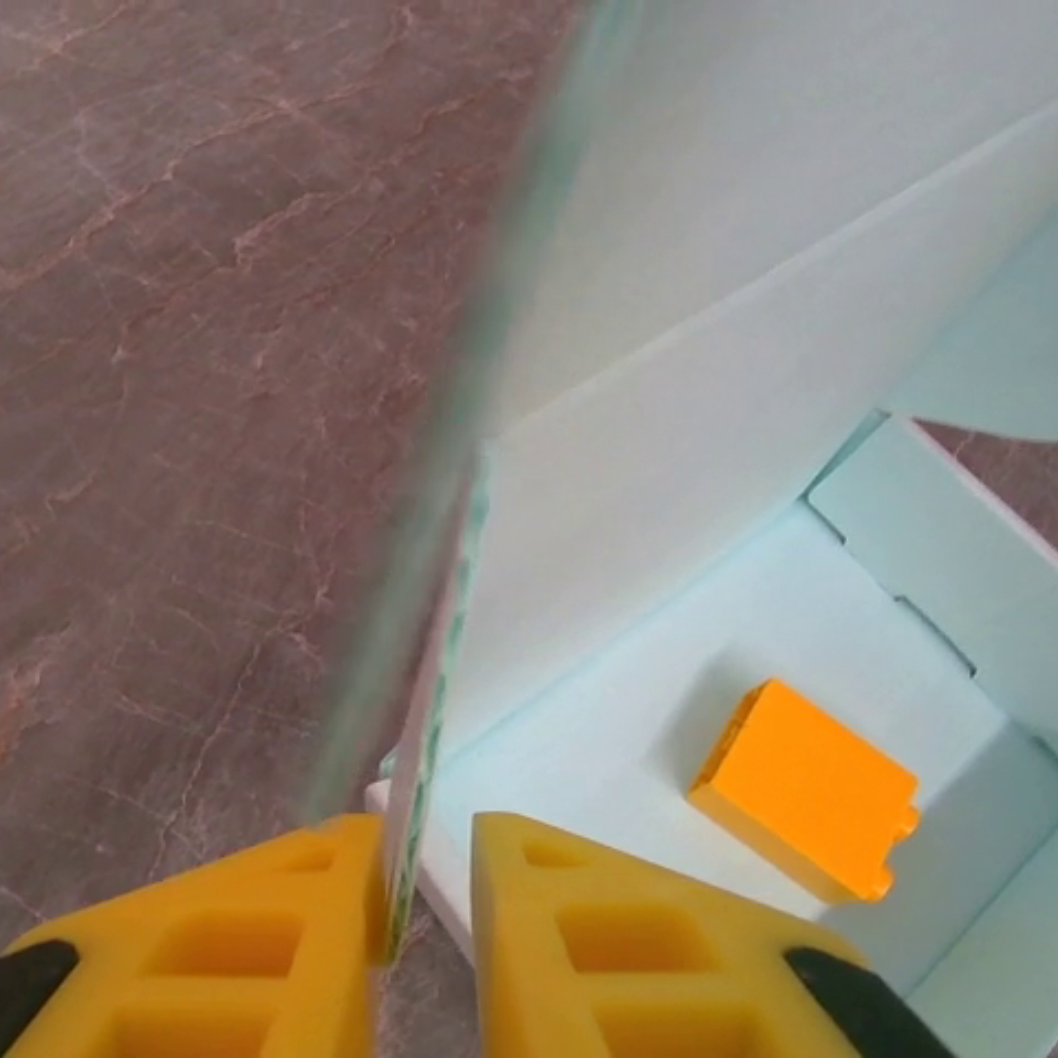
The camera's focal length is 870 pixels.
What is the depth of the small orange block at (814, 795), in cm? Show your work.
Physical span ≈ 3.4 cm
Endpoints: (769, 859), (856, 737)
Span in the image = sqrt((856 - 769)^2 + (859 - 737)^2) = 150 px
Distance = focal length * physical span / span in the image = 870 * 3.4 / 150 = 19.7 cm
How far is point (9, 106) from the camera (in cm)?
27.7
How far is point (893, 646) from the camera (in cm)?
22.5
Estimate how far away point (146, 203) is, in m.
0.27
